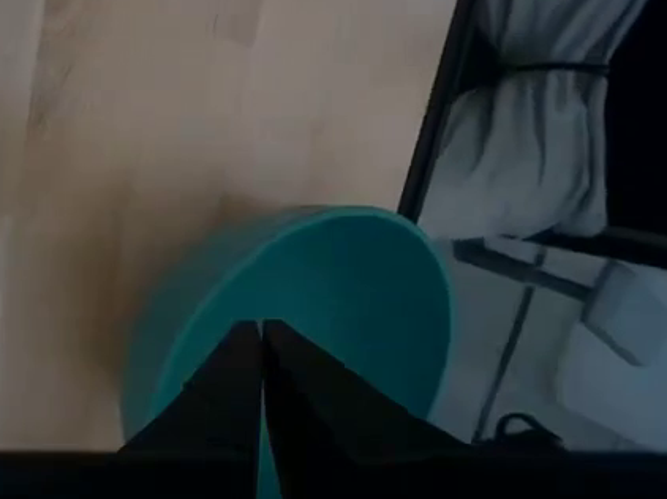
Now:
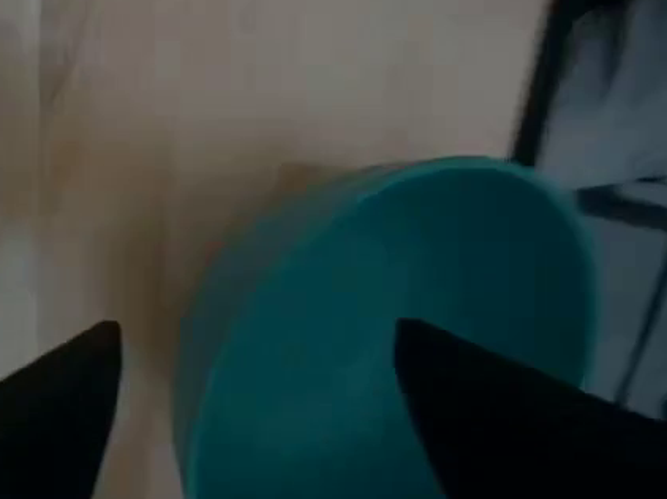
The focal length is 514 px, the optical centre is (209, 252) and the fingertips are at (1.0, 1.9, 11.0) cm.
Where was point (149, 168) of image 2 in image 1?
[111, 190]
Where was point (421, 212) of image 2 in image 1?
[329, 248]
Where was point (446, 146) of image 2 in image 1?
[350, 195]
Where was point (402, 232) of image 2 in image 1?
[313, 263]
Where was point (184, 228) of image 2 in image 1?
[135, 244]
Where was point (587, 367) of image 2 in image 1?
[439, 385]
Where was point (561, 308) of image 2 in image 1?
[432, 333]
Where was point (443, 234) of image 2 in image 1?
[345, 267]
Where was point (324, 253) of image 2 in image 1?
[250, 275]
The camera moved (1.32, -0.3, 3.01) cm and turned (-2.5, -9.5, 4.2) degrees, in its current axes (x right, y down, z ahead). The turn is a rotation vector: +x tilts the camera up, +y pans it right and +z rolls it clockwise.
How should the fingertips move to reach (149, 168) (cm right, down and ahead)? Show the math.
Match in image 1: (111, 190)
Lens distortion: small
Without the rotation = (111, 190) rotated by (2.5, 9.5, -4.2) degrees = (192, 173)
Parallax in x = 192 - 149 = 43 px
Pixels from centre = 192 - 209 = -17 px
Depth = (focal length · move right - pixels from centre · move ahead) / parallax = (514 · 1.32 - (-17) · 3.01) / 43 = (678.48 - (-51.17)) / 43 = 729.65 / 43 = 17.0 cm
Right of the camera = (x - centre x) · depth / focal length = (149 - 209) · 17.0 / 514 = -2.0 cm
Down from the camera = (y - centre y) · depth / focal length = (168 - 252) · 17.0 / 514 = -2.8 cm
From the fingertips = (right, down, depth) - fingertips = (-2.0, -2.8, 17.0) - (1.0, 1.9, 11.0) = (-3.0, -4.7, 6.0) cm
Would the fingertips close on that exact spot? no
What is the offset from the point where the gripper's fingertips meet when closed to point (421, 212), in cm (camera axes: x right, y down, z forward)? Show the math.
Match in image 1: (329, 248)
Lens distortion: small
Without the rotation = (329, 248) rotated by (2.5, 9.5, -4.2) degrees = (422, 212)
Parallax in x = 422 - 421 = 1 px, too small to triangulate
Estimated depth ≈ 18.3 cm
Right of the camera = (x - centre x) · depth / focal length = (421 - 209) · 18.3 / 514 = 7.5 cm
Down from the camera = (y - centre y) · depth / focal length = (212 - 252) · 18.3 / 514 = -1.4 cm
From the fingertips = (right, down, depth) - fingertips = (7.5, -1.4, 18.3) - (1.0, 1.9, 11.0) = (6.5, -3.3, 7.3) cm
Would the fingertips close on that exact spot? no
